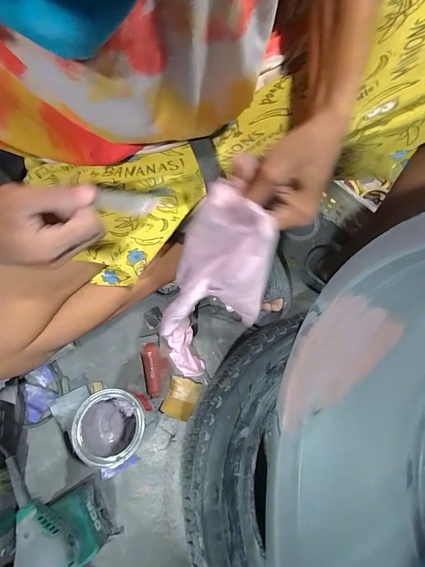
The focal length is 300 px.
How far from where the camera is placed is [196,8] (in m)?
0.18

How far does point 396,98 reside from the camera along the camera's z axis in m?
0.27

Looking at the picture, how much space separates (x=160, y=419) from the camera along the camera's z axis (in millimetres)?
558

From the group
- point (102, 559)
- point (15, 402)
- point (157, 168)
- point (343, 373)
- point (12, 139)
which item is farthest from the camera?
point (15, 402)

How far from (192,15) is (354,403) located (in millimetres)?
479

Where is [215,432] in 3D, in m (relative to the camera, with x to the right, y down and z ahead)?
(0.005, 0.211, 0.423)

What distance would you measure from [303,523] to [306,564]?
0.04 meters

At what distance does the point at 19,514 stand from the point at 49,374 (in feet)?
0.74

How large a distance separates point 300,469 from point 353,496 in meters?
0.08

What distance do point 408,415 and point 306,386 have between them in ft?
0.52

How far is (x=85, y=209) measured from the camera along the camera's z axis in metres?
0.28

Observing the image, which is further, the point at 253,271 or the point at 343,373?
the point at 343,373

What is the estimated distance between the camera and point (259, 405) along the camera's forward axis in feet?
1.47

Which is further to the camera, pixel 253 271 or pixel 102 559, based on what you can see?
pixel 102 559

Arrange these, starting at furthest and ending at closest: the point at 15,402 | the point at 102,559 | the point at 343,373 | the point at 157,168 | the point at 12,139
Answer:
the point at 15,402 > the point at 102,559 > the point at 343,373 > the point at 157,168 > the point at 12,139

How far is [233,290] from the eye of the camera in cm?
35.9

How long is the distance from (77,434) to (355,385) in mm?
411

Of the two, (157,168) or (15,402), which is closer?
(157,168)

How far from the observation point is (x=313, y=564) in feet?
1.24

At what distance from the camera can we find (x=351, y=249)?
0.60 m

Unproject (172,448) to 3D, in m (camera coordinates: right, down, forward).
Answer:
(-0.073, 0.301, 0.544)

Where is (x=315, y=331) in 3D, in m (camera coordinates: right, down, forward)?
(0.138, 0.064, 0.400)

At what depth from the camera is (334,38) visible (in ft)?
0.87
